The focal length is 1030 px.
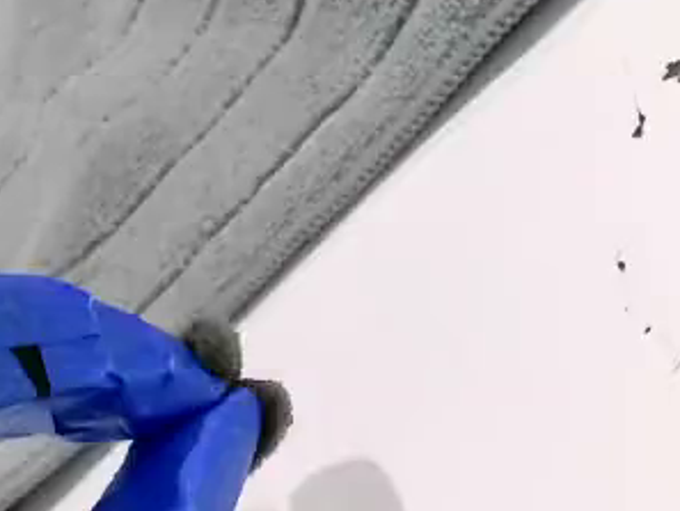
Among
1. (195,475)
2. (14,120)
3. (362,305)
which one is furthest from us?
(14,120)

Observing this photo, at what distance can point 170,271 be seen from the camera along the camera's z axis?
18.4 centimetres

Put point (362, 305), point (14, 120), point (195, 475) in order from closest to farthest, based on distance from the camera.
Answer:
point (195, 475) < point (362, 305) < point (14, 120)

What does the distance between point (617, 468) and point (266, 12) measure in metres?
0.11

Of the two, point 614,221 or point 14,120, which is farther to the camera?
point 14,120

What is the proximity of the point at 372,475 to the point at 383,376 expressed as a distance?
1.5 cm

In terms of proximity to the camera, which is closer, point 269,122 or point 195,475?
point 195,475

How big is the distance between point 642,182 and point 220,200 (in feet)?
0.25

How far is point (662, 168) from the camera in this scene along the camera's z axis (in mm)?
134

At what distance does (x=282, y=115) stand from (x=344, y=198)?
0.02 meters

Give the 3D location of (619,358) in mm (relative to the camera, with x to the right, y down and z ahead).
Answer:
(35, 13, 129)

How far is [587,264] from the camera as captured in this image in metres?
0.14

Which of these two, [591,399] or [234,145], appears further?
[234,145]

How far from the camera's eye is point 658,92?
0.14 metres

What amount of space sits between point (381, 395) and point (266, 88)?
0.205 feet

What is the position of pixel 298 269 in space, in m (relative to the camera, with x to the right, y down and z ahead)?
(-0.007, 0.002, 0.170)

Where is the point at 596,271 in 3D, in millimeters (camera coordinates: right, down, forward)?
(33, 2, 135)

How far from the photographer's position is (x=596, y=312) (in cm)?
13.3

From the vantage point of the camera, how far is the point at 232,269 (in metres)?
0.18

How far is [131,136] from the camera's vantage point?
0.20 metres

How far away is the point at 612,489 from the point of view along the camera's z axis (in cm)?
12.4

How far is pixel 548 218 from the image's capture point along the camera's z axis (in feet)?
0.47

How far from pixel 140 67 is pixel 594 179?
0.11 m
